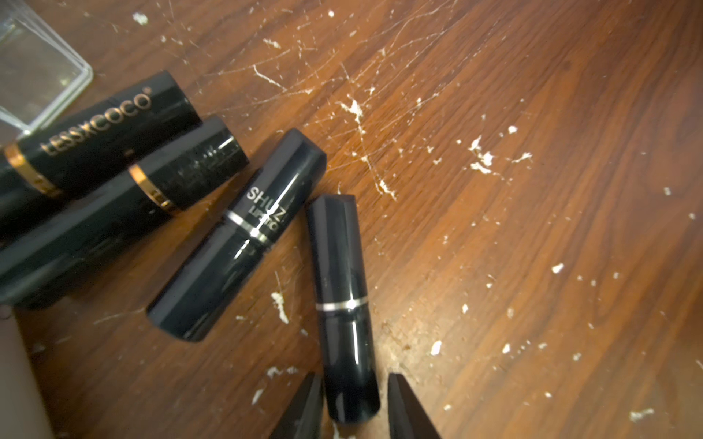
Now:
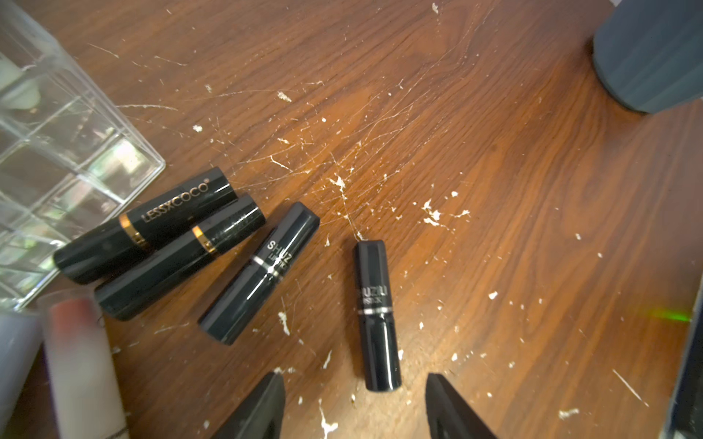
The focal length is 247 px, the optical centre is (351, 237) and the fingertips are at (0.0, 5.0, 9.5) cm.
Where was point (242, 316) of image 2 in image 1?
[215, 300]
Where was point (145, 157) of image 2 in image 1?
[55, 58]
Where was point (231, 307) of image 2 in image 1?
[196, 288]
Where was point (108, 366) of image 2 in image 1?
[23, 374]
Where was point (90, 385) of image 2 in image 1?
out of view
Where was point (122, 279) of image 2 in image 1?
[21, 247]
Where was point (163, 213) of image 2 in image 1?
[78, 141]
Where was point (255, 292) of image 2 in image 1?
[232, 265]
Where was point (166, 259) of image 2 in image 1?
[91, 217]
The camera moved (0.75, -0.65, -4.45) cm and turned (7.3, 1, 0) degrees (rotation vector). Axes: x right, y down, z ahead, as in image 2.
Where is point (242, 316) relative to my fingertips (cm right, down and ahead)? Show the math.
Same point in image 1: (215, 300)
Lens distortion: small
Corrected for the turn = (215, 300) rotated by (-7.3, -1, 0) degrees = (203, 336)
Parallax in x = 203 - 242 = -39 px
Pixels from centre = 203 - 351 = -148 px
Depth = (focal length * move right - pixels from centre * move ahead) / parallax = (247 * 0.75 - (-148) * (-4.45)) / (-39) = (185.25 - 658.6) / (-39) = -473.35 / (-39) = 12.1 cm
Right of the camera ≈ -5.4 cm
Down from the camera ≈ 3.6 cm
From the fingertips = (right, down, depth) - fingertips = (-5.4, 3.6, 12.1) - (0.0, 5.0, 9.5) = (-5.4, -1.4, 2.6) cm
Between the fingers? no
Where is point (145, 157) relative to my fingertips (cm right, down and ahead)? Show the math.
Same point in image 1: (55, 58)
Lens distortion: small
Corrected for the turn = (55, 58) rotated by (-7.3, -1, 0) degrees = (68, 99)
Parallax in x = 68 - 145 = -77 px
Pixels from centre = 68 - 351 = -283 px
Depth = (focal length * move right - pixels from centre * move ahead) / parallax = (247 * 0.75 - (-283) * (-4.45)) / (-77) = (185.25 - 1259.35) / (-77) = -1074.1 / (-77) = 13.9 cm
Right of the camera ≈ -11.6 cm
Down from the camera ≈ -4.3 cm
From the fingertips = (right, down, depth) - fingertips = (-11.6, -4.3, 13.9) - (0.0, 5.0, 9.5) = (-11.6, -9.3, 4.4) cm
Between the fingers? no
